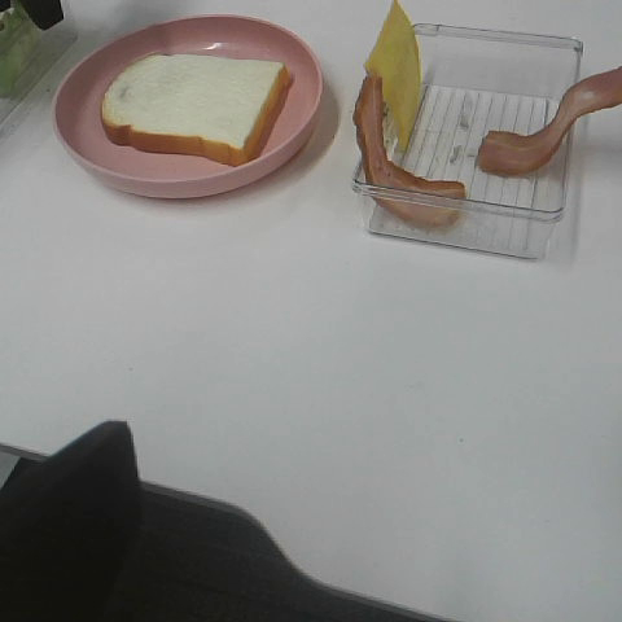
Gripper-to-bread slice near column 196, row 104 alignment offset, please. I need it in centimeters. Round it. 12 cm to the left / 3 cm up.
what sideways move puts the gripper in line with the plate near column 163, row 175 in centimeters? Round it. 14 cm to the left.
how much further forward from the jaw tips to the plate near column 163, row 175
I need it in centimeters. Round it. 37 cm.
